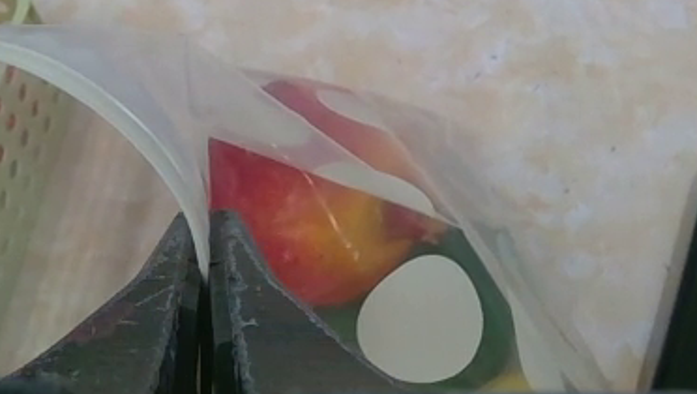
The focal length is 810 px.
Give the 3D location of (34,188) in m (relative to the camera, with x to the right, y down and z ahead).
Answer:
(-0.143, -0.003, 0.356)

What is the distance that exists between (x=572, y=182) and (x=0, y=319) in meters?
0.25

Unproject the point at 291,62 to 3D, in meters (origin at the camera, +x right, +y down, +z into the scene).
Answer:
(-0.028, -0.065, 0.392)

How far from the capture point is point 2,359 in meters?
0.35

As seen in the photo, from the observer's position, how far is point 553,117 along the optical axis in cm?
37.3

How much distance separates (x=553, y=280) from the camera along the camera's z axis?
1.140 feet

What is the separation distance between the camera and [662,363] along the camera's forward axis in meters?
0.32

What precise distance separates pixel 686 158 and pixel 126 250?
0.803 feet

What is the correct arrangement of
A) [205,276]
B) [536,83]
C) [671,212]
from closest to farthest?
[205,276] < [671,212] < [536,83]

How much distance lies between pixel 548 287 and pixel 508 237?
0.99 inches

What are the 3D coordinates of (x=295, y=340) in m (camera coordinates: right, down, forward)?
(-0.006, 0.015, 0.090)

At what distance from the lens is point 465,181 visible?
0.36 meters

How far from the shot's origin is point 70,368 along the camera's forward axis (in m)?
0.08

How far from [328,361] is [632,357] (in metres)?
0.28

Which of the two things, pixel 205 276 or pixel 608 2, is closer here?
pixel 205 276

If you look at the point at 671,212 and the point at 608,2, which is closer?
the point at 671,212

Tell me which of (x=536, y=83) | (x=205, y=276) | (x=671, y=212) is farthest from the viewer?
(x=536, y=83)

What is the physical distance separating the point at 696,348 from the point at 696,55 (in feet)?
0.45

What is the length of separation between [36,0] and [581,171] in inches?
11.37

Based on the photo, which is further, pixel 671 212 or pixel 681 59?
pixel 681 59

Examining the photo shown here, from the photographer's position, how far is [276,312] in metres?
0.10

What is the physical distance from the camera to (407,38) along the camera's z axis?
393 mm

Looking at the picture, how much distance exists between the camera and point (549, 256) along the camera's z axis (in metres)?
0.35
